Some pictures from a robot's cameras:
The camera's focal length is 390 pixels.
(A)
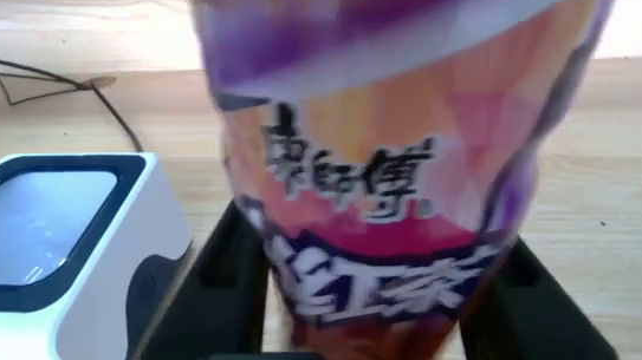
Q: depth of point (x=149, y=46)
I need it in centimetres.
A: 46.2 centimetres
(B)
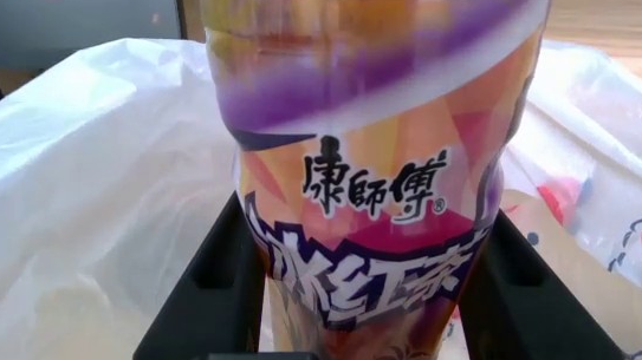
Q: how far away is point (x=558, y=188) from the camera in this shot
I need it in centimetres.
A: 18.4 centimetres
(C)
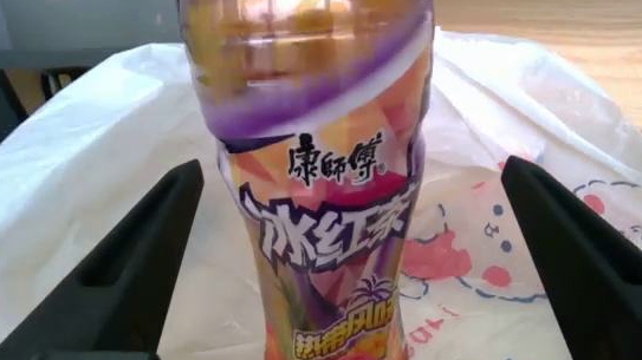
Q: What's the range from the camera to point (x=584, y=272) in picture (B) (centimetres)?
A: 17.6 centimetres
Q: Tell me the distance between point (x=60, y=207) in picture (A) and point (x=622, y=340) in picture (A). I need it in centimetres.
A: 27.2 centimetres
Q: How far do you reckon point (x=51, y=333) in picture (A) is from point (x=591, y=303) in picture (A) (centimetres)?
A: 23.7 centimetres
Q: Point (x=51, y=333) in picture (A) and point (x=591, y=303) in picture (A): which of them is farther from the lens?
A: Point (x=591, y=303) in picture (A)
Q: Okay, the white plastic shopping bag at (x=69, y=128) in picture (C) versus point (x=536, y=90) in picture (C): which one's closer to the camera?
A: The white plastic shopping bag at (x=69, y=128) in picture (C)
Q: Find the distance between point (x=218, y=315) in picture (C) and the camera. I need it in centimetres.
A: 23.5 centimetres
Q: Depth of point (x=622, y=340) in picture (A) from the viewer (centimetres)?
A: 17.3 centimetres
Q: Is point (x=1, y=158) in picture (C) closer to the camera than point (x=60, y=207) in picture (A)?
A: Yep
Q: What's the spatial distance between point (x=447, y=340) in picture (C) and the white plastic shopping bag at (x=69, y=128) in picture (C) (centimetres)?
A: 22.0 centimetres
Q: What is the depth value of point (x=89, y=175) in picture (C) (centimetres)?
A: 13.1 centimetres
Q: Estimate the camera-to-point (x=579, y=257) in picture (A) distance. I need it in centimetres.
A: 21.5 centimetres
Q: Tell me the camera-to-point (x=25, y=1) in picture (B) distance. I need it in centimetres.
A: 33.0 centimetres
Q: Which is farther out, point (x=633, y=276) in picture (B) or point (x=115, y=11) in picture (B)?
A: Point (x=115, y=11) in picture (B)
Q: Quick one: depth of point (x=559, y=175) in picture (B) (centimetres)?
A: 18.5 centimetres
